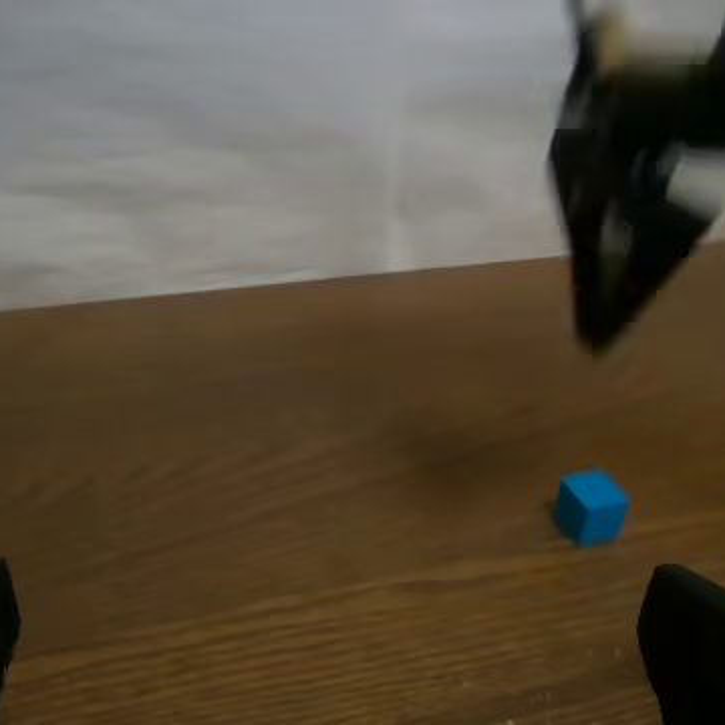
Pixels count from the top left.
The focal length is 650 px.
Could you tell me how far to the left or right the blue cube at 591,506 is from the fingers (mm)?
Right 135 mm.
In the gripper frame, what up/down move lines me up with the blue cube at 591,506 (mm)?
Down 143 mm.
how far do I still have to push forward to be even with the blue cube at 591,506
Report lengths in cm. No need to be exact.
21 cm.
